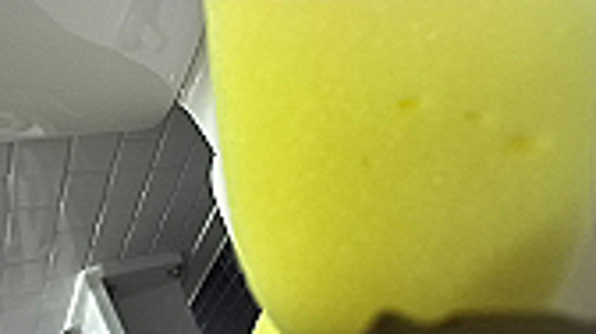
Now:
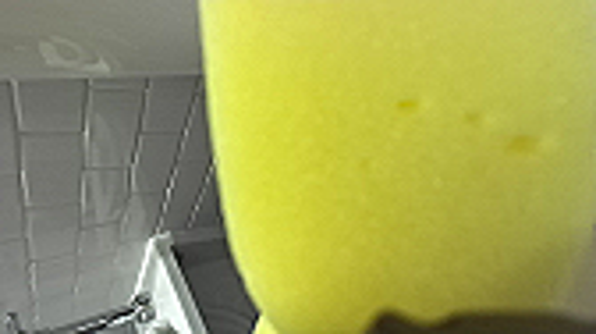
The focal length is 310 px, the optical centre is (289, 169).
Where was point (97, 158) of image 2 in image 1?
[26, 197]
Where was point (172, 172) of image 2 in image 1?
[100, 207]
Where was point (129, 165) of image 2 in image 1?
[58, 202]
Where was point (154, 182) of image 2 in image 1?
[83, 218]
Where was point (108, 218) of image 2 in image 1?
[36, 254]
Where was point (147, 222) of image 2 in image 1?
[76, 256]
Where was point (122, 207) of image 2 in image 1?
[49, 244]
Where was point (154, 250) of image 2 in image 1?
[83, 283]
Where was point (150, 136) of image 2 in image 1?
[79, 176]
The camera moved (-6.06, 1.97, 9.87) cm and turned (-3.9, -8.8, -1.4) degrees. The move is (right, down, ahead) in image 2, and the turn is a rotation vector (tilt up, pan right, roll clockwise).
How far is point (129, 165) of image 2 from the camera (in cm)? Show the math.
In image 1: (58, 202)
Lens distortion: small
Corrected for the turn = (58, 202) rotated by (3.9, 8.8, 1.4) degrees = (125, 174)
Shift in y = 174 - 165 = 9 px, too small to triangulate
Depth by eye ~ 53.9 cm
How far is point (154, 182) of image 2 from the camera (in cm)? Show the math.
In image 1: (83, 218)
Lens distortion: small
Corrected for the turn = (83, 218) rotated by (3.9, 8.8, 1.4) degrees = (146, 189)
Shift in x = 146 - 154 = -8 px, too small to triangulate
Depth by eye ~ 60.0 cm
